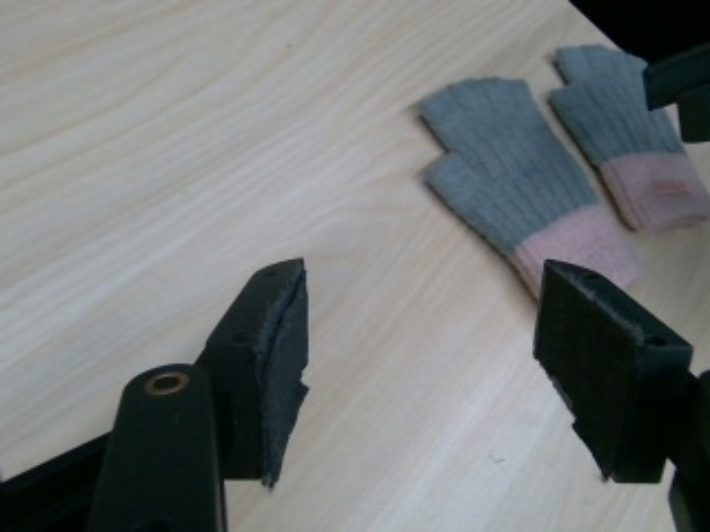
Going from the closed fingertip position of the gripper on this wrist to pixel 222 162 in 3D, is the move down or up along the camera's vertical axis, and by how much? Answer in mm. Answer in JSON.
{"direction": "up", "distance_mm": 58}

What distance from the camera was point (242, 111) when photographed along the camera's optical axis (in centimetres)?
25.6

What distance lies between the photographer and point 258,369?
0.238ft

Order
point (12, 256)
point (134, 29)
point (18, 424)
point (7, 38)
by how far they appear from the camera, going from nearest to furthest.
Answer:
1. point (18, 424)
2. point (12, 256)
3. point (7, 38)
4. point (134, 29)

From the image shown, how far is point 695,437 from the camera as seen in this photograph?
64mm

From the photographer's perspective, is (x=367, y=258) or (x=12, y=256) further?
(x=367, y=258)

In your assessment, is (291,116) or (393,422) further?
(291,116)

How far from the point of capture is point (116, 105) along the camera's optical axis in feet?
0.779

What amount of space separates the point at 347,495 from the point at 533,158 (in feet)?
0.706

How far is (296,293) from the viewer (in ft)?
0.307

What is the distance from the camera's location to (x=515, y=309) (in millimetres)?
256

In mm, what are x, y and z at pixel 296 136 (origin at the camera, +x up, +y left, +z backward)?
(69, 31, -259)

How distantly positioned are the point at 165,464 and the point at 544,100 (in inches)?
13.48

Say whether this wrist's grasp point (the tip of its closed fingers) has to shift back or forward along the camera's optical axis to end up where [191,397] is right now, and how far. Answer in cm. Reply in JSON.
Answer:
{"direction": "back", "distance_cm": 4.7}

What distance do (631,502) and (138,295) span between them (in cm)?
25.3

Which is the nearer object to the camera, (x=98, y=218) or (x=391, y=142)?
(x=98, y=218)

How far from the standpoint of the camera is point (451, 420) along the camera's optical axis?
0.731 feet

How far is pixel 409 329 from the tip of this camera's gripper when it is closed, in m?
0.124

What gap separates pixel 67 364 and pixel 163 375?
0.483 feet

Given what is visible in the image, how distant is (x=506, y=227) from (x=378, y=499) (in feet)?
0.493

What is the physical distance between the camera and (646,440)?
70 millimetres

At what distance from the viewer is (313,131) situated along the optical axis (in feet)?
0.864

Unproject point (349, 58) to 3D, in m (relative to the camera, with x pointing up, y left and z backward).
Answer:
(0.125, 0.003, -0.291)

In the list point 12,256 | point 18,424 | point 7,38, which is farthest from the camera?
point 7,38

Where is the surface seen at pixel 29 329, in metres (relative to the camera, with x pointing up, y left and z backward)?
(-0.024, 0.125, -0.191)

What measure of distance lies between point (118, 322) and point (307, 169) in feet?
0.377

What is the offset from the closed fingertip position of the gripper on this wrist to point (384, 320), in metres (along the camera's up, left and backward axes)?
(-0.019, 0.001, -0.120)
